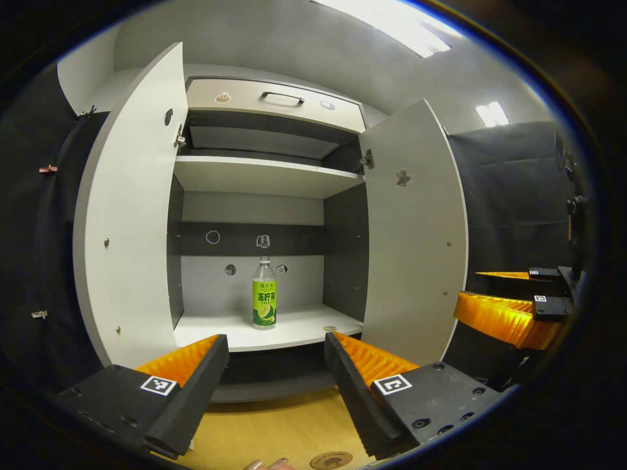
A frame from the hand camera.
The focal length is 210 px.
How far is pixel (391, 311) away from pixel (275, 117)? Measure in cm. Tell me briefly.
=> The segment joining pixel (391, 311) and pixel (275, 117) has a length of 60.6 cm.
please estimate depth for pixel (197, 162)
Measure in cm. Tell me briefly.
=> Seen from the camera, pixel (197, 162) lies at a depth of 37.8 cm.
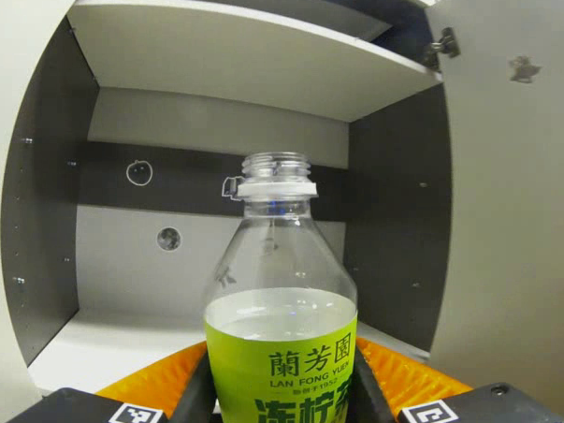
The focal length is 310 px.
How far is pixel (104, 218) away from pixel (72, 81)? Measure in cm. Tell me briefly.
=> The segment joining pixel (104, 218) and pixel (72, 81) has a length of 25.2 cm.
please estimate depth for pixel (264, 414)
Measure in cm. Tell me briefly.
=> Seen from the camera, pixel (264, 414) lies at a depth of 9.0 cm.
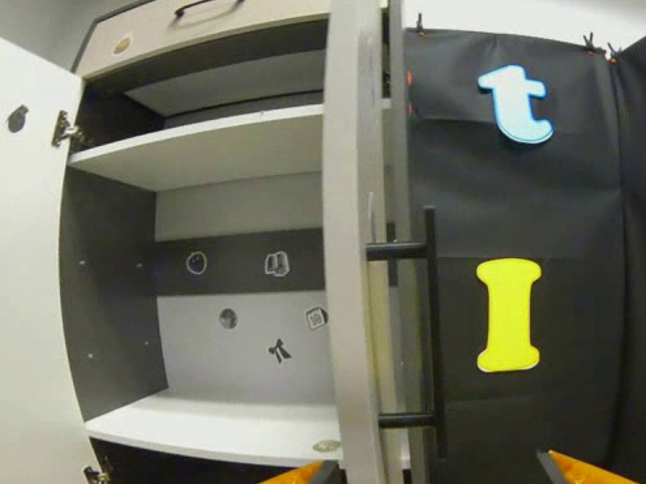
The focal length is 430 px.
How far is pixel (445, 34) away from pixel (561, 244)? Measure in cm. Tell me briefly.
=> The segment joining pixel (445, 34) and pixel (561, 244) has a length of 75.2 cm.
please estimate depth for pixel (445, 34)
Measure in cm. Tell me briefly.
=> Seen from the camera, pixel (445, 34) lies at a depth of 103.2 cm.
